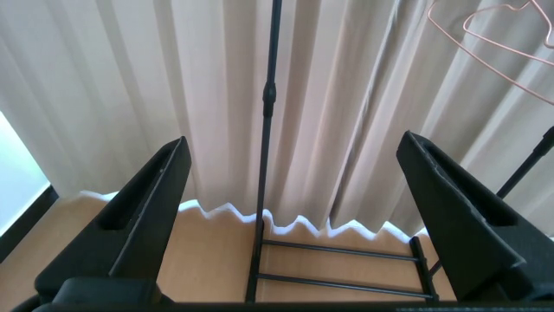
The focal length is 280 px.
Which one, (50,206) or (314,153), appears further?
(50,206)

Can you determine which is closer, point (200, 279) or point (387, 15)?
point (387, 15)

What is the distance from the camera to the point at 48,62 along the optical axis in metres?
0.96

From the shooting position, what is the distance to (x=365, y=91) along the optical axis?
2.877ft

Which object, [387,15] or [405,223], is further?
[405,223]

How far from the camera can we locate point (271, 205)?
1.31m

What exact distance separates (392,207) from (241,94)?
820mm

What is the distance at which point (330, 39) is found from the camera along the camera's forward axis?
0.81 meters

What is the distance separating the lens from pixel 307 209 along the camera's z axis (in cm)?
132.3

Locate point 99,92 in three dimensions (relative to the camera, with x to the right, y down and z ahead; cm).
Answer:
(-63.1, -22.7, 102.5)

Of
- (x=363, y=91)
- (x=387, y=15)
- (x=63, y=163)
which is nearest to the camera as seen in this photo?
(x=387, y=15)

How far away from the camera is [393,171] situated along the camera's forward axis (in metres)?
1.09

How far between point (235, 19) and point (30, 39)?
2.214 feet

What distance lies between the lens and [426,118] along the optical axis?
35.95 inches

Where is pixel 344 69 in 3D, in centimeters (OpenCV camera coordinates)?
(22.0, -26.3, 87.4)

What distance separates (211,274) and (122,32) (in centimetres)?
94.4

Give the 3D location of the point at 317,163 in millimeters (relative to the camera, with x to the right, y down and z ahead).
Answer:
(176, 33, 1142)

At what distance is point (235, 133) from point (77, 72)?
58.2cm

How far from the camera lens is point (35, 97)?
1.06m

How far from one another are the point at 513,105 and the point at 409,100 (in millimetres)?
340

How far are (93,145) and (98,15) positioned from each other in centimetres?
58.1

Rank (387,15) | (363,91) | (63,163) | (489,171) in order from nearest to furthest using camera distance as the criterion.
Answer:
(387,15), (363,91), (489,171), (63,163)

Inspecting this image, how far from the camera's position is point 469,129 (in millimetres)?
952
